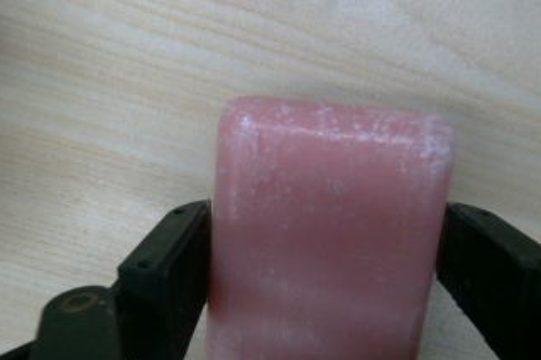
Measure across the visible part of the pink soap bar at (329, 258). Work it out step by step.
Actual size ~ 4.6 cm
Opposite edges: (214, 248), (433, 267)
Size in the image = sqrt((433 - 214)**2 + (267 - 248)**2) = 220 px
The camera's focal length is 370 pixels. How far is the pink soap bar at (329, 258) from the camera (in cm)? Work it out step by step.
Depth = focal length * actual size / size in the image = 370 * 4.6 / 220 = 7.7 cm
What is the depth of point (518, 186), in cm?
10.6
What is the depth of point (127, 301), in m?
0.066
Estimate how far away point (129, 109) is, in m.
0.110
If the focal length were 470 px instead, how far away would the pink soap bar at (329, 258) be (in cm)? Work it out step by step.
Depth = focal length * actual size / size in the image = 470 * 4.6 / 220 = 9.8 cm
